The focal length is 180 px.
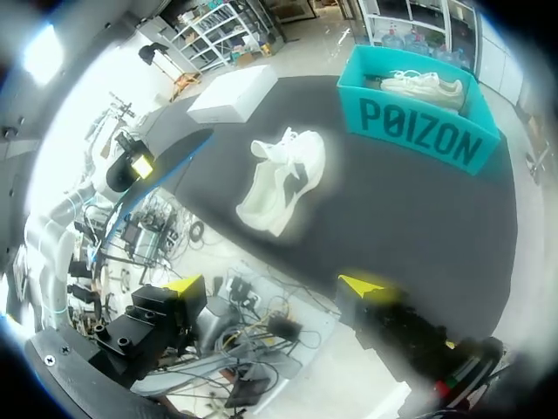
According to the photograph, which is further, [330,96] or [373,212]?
[330,96]

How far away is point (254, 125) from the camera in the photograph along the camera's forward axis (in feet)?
2.045

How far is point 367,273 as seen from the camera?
12.87 inches

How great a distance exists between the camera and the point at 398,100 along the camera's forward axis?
0.843ft

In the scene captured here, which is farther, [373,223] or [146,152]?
[373,223]

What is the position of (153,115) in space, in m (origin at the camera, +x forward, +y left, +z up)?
(1.556, 1.356, 1.092)

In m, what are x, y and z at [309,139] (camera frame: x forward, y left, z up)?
(0.427, -0.091, 0.180)

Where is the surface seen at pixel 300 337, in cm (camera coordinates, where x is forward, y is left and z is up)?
(88.3, -15.7, -72.7)

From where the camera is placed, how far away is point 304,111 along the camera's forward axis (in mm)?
542

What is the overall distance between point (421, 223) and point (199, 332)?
1253mm

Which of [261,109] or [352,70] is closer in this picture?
[352,70]

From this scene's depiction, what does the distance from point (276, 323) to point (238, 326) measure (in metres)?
0.259

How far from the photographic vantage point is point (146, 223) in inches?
69.16

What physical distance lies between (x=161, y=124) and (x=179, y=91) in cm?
386.2

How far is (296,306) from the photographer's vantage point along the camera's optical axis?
971 mm

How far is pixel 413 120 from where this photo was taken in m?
0.273

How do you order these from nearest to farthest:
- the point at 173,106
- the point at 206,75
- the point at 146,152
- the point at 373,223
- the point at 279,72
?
1. the point at 146,152
2. the point at 373,223
3. the point at 173,106
4. the point at 279,72
5. the point at 206,75

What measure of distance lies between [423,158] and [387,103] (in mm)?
171

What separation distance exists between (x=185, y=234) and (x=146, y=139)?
1025mm

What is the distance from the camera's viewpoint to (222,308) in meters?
1.046

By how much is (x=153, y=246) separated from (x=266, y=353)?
5.506 ft

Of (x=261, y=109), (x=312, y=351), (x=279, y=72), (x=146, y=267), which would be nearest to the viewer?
(x=261, y=109)

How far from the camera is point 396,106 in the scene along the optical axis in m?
0.273
